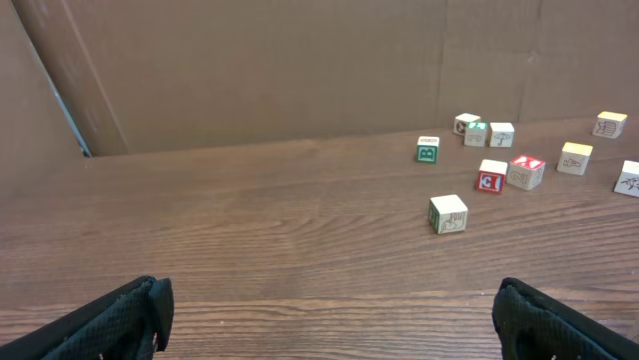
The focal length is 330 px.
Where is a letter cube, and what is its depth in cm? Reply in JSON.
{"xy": [611, 120], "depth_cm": 48.5}
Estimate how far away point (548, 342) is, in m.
0.066
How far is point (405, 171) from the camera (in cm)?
47.9
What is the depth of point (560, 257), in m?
0.307
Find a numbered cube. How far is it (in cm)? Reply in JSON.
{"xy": [526, 166], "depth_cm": 39.6}
